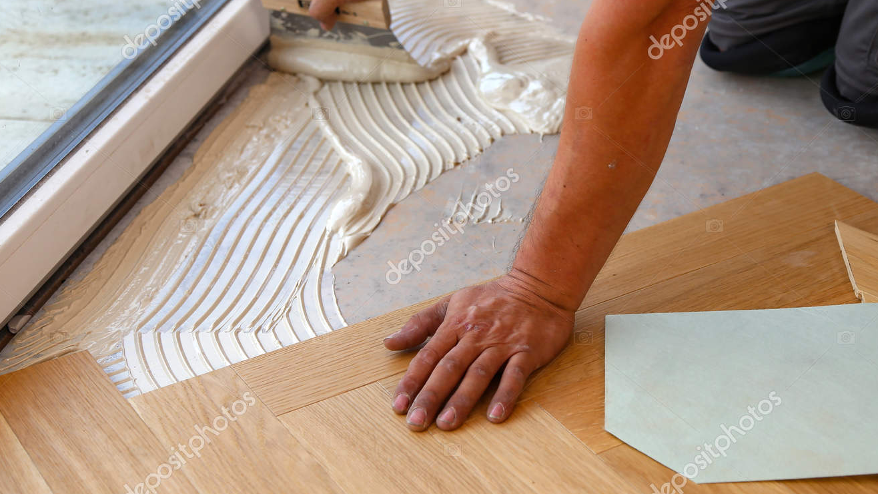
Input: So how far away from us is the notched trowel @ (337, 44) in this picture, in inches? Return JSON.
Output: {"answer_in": 60.8}
